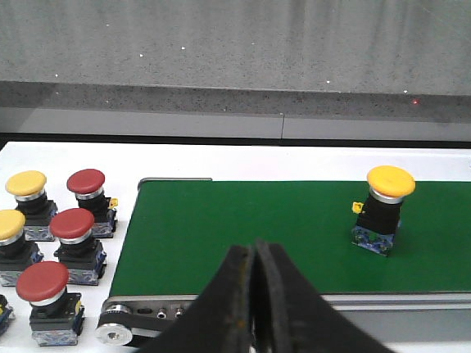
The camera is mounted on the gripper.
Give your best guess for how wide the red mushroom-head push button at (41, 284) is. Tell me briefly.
Maybe 3.7 cm.
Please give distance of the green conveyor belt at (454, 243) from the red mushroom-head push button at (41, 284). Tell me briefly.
About 35.7 cm.
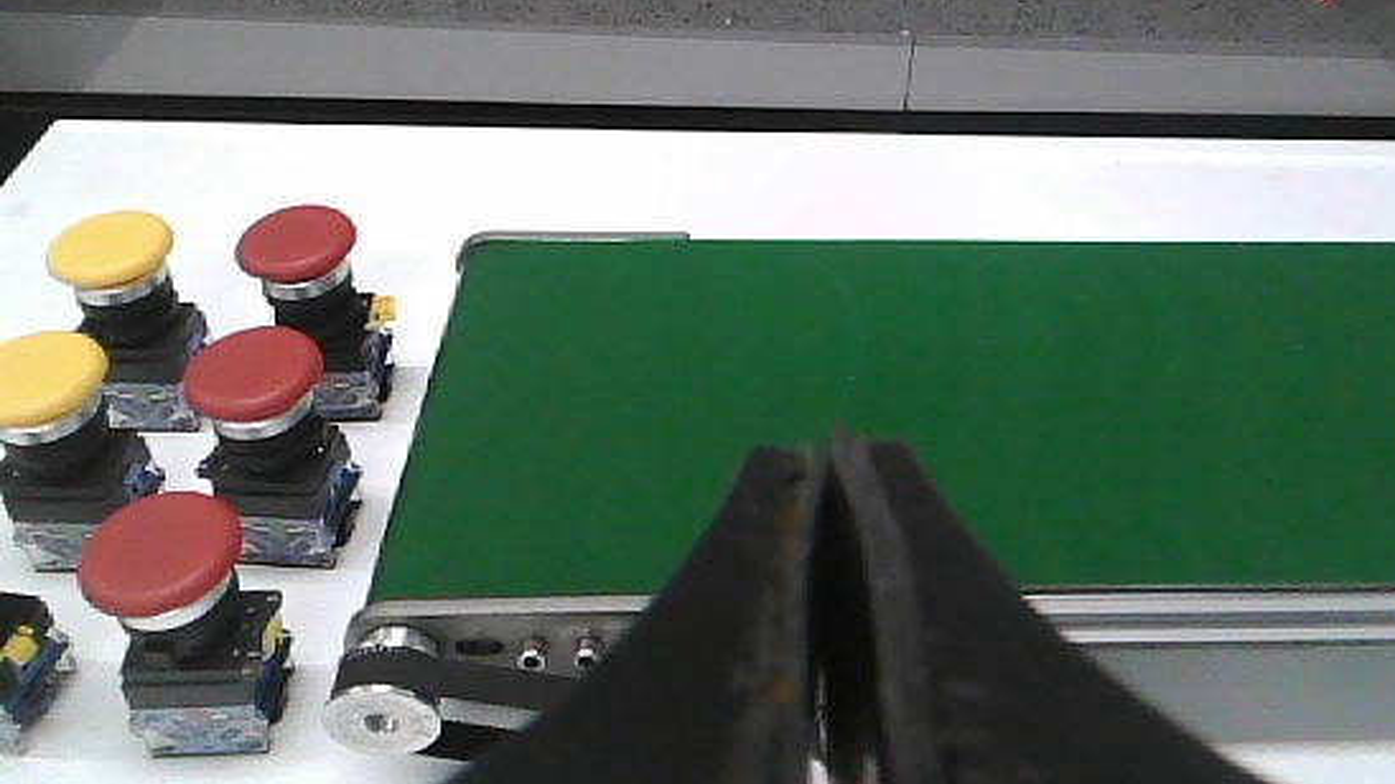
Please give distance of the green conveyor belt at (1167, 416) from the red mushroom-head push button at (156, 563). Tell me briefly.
About 28.0 cm.
